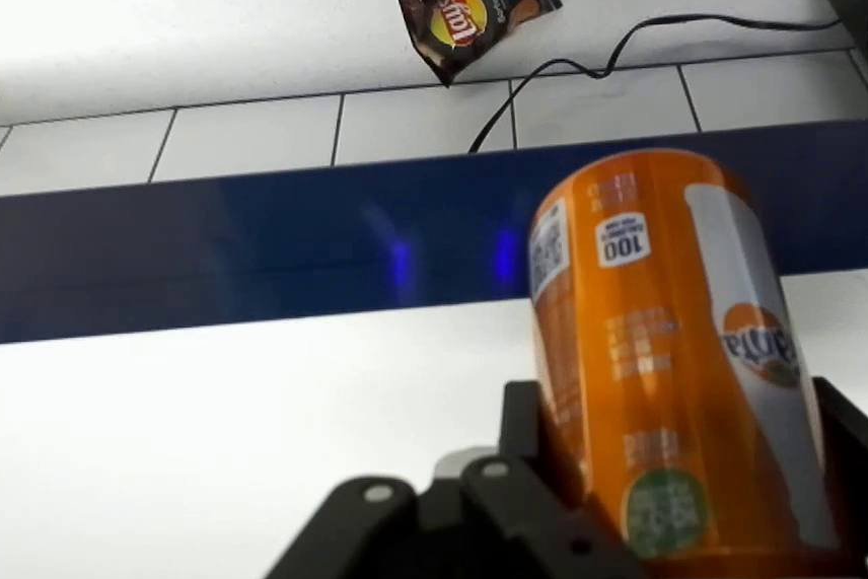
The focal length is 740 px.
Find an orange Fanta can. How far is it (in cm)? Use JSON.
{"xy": [651, 317], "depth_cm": 14.0}
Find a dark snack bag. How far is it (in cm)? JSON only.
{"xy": [474, 28], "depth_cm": 79.5}
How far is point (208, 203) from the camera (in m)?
0.259
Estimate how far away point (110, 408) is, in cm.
25.4
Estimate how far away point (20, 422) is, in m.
0.257
